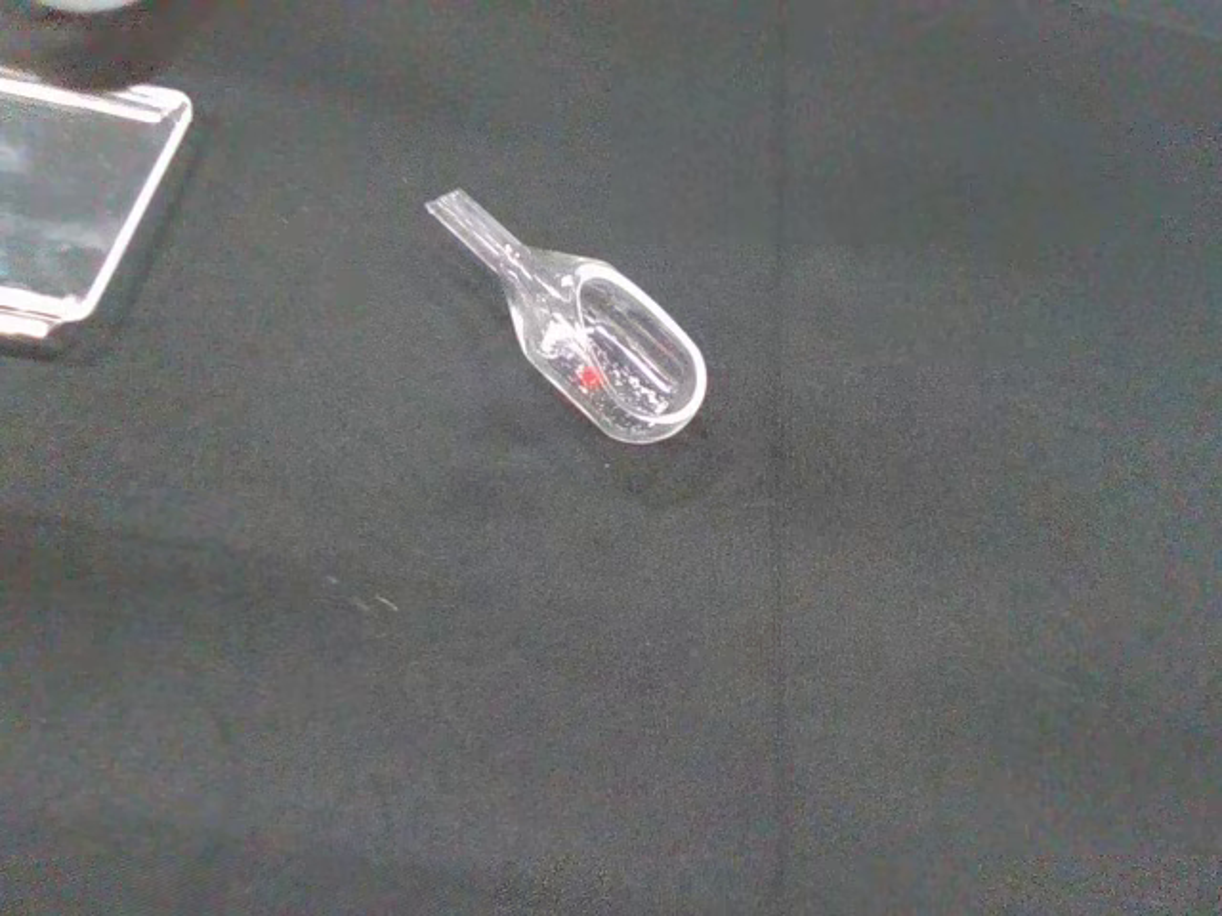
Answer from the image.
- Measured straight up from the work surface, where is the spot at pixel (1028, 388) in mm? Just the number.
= 0
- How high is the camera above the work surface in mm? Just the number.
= 248
